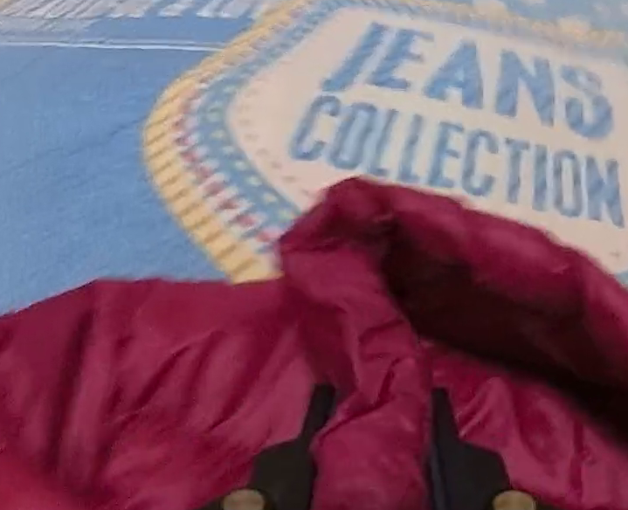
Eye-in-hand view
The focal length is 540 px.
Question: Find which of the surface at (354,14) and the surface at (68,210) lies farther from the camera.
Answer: The surface at (354,14) lies farther out.

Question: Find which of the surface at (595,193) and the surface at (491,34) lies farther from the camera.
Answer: The surface at (491,34) lies farther out.

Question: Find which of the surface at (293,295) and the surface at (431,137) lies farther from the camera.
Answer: The surface at (431,137) lies farther out.

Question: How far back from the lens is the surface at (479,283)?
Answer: Around 142 mm.

